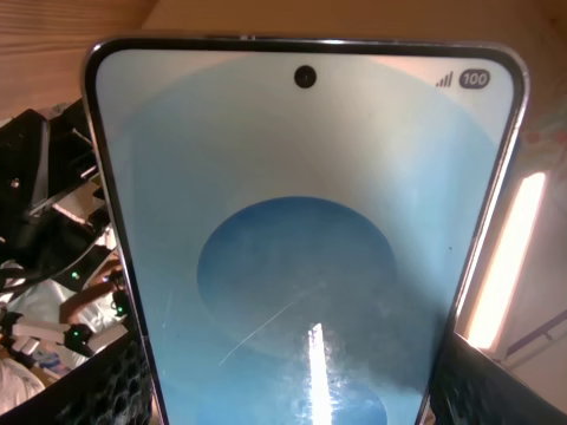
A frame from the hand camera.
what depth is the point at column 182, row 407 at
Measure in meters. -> 0.094 m
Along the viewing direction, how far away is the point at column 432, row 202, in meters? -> 0.068 m
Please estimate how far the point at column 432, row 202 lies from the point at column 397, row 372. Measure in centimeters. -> 4.3 cm
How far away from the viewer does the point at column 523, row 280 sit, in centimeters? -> 165.7 cm
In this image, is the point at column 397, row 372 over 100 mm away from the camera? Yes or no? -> No
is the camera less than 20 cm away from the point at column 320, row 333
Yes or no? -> Yes
